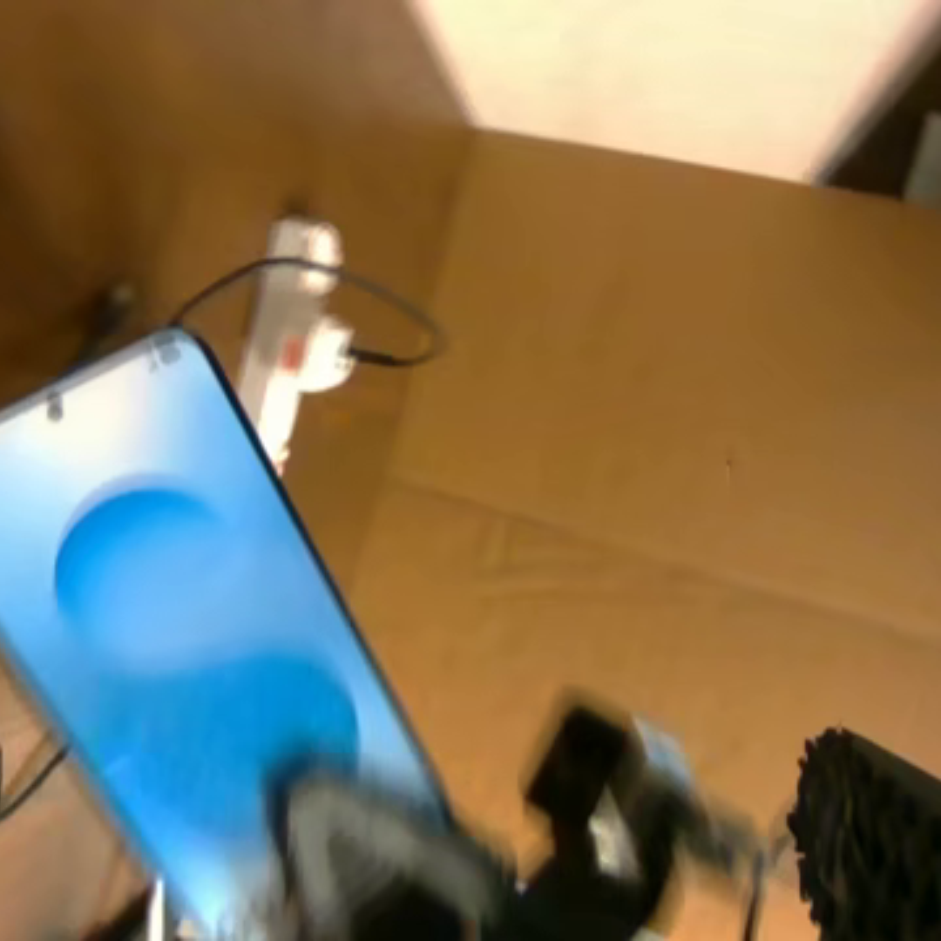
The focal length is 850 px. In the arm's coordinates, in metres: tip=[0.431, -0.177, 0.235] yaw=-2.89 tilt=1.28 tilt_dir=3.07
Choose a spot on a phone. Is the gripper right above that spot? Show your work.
Phone: pixel (98, 508)
Going straight down, the gripper lands: left of the picture
Offset right in the picture ≈ 0.071 m
Offset up in the picture ≈ -0.061 m
Picture right, in the arm's axes = (cos(yaw), sin(yaw)) = (cos(-2.89), sin(-2.89)) = (-0.969, -0.249)
Picture up, in the arm's axes = (-sin(yaw), cos(yaw)) = (0.249, -0.969)
Move = offset right × picture right + offset up × picture up = 0.071 × (-0.969, -0.249) + (-0.061) × (0.249, -0.969) = (-0.084, 0.041) m
Target = tip + move = (0.431, -0.177) + (-0.084, 0.041) = (0.347, -0.136) m
Distance to move = √((-0.084)² + 0.041²) = 0.093 m
Lined up (within 0.02 m)? 0.093 ≥ 0.02, so no
